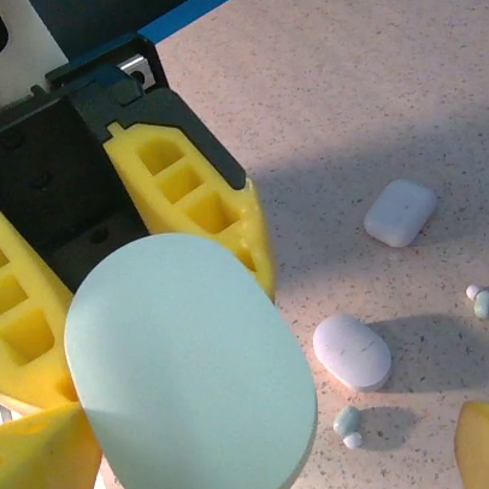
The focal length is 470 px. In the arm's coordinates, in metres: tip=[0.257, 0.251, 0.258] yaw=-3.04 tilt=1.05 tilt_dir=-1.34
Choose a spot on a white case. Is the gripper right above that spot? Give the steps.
White case: pixel (353, 351)
Going straight down, the gripper lands at: (278, 426)
Error right in the picture ≈ 0.004 m
Error up in the picture ≈ 0.097 m
Picture right, in the arm's axes = (cos(yaw), sin(yaw)) = (cos(-3.04), sin(-3.04)) = (-0.995, -0.101)
Picture up, in the arm's axes = (-sin(yaw), cos(yaw)) = (0.101, -0.995)
Move = error right * picture right + error up * picture up = 0.004 * (-0.995, -0.101) + 0.097 * (0.101, -0.995) = (0.006, -0.097) m
New position = tip + move = (0.257, 0.251) + (0.006, -0.097) = (0.263, 0.154) m
Length of the move = sqrt(0.006^2 + (-0.097)^2) = 0.097 m
Lined up (within 0.02 m)? 0.097 >= 0.02, so no
